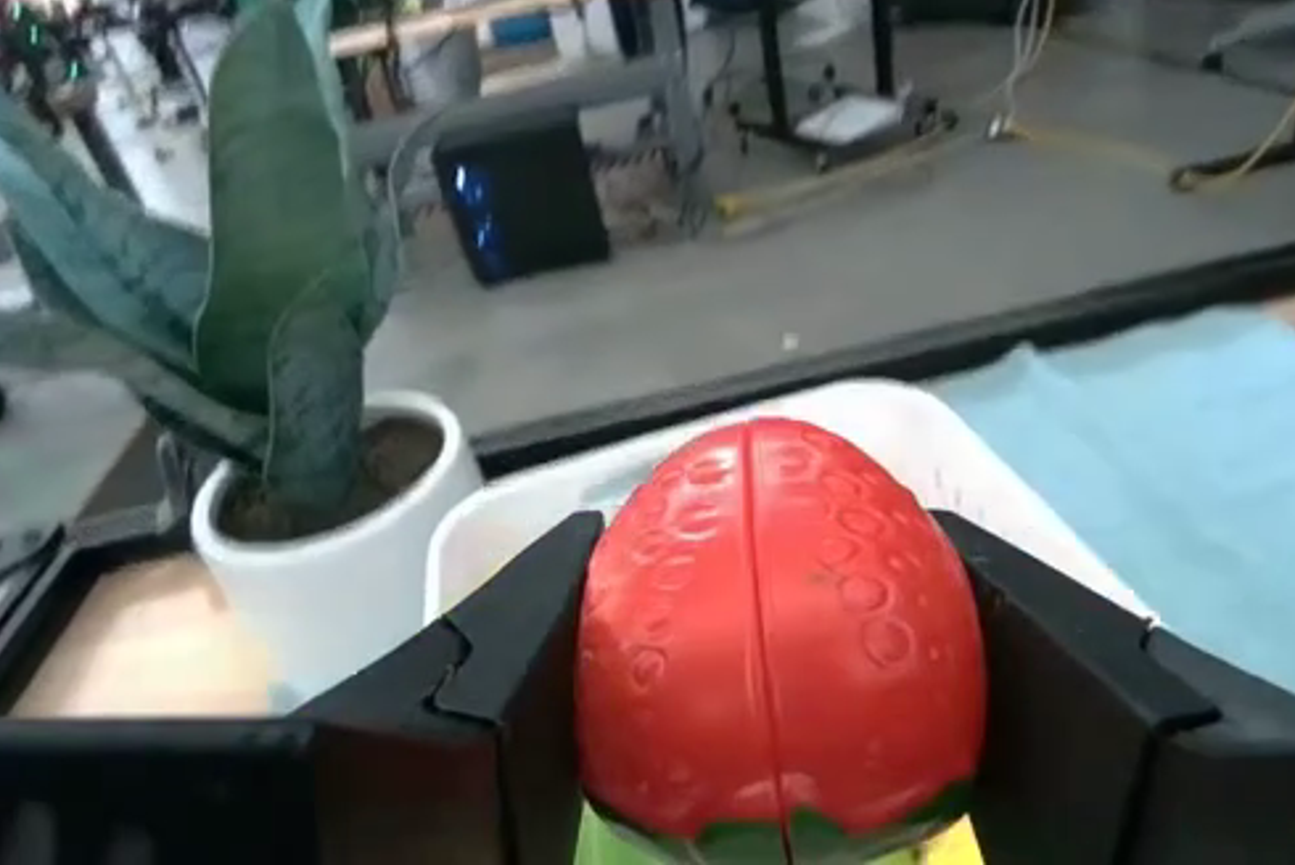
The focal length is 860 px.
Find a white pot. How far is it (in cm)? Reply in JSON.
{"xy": [326, 588], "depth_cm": 26.4}
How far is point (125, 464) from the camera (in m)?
2.09
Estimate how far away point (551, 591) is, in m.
0.08
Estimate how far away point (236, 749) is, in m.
0.03
